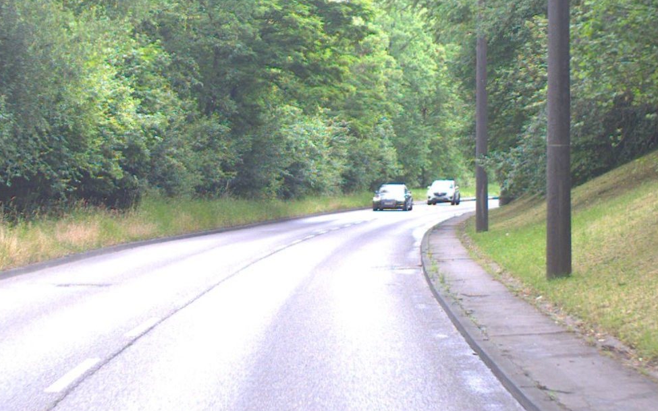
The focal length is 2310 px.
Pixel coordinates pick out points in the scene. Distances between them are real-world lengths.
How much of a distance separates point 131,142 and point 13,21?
12159mm

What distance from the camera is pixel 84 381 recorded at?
682 inches

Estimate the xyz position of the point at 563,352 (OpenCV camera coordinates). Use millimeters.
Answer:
(1980, 1233, 19643)

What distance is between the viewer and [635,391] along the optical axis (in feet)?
52.4

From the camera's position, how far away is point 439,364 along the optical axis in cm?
1948

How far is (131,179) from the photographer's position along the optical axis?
60178 millimetres

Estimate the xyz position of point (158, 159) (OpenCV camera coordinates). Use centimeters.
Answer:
(-494, -133, 6676)

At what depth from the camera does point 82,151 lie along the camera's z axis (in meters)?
49.1

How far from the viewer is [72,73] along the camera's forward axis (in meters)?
43.8

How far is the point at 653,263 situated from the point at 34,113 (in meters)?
18.8

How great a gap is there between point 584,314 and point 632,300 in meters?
1.29

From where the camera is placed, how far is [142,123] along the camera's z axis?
5196 centimetres

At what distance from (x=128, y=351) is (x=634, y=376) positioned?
5233 millimetres

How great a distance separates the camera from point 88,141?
49701mm

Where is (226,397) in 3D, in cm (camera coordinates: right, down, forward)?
(-73, 135, 1637)

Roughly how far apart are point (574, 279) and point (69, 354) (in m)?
10.9

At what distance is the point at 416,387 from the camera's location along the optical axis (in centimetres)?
1736
